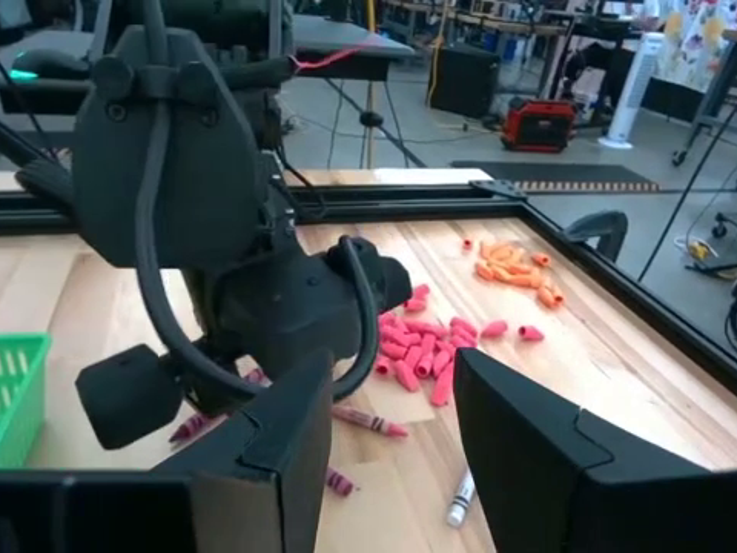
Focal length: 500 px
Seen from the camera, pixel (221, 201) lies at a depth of sixteen centimetres.
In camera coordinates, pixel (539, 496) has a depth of seven centimetres.
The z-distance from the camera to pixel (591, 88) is three hundred ninety-nine centimetres.
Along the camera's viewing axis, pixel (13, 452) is twenty-five centimetres out.
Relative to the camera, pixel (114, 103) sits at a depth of fifteen centimetres.
